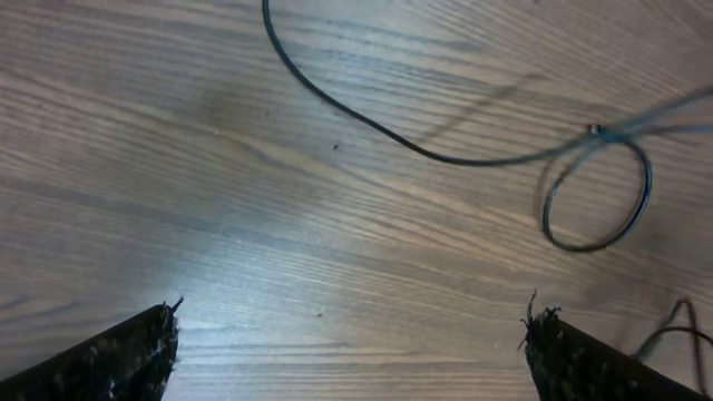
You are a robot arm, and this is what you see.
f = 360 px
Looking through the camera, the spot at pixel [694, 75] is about 33 centimetres away.
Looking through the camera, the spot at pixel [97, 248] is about 27 centimetres away.
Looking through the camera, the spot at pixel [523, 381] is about 41 centimetres away.
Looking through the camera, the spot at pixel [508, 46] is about 29 centimetres away.
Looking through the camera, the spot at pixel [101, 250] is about 27 centimetres away.
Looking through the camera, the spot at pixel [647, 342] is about 43 centimetres away.
